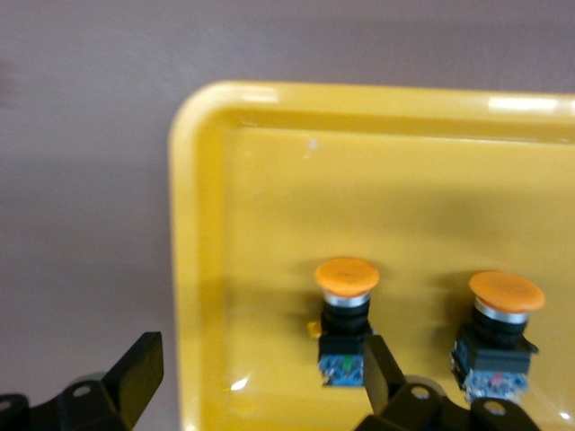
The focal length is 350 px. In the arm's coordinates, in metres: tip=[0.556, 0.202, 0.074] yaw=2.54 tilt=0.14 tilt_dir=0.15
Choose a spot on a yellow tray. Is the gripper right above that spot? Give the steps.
Yellow tray: pixel (206, 269)
Spot straight below the gripper: (284, 280)
Gap right in the image: about -0.048 m
Gap up in the image: about 0.013 m
Image right, in the arm's axes = (cos(yaw), sin(yaw)) = (cos(2.54), sin(2.54)) = (-0.824, 0.566)
Image up, in the arm's axes = (-sin(yaw), cos(yaw)) = (-0.566, -0.824)
Move = gap right * image right + gap up * image up = -0.048 * (-0.824, 0.566) + 0.013 * (-0.566, -0.824) = (0.032, -0.038) m
Goal = tip + move = (0.556, 0.202) + (0.032, -0.038) = (0.588, 0.164) m
Distance to move = sqrt(0.032^2 + (-0.038)^2) = 0.050 m
Lined up (within 0.02 m)? 0.050 >= 0.02, so no
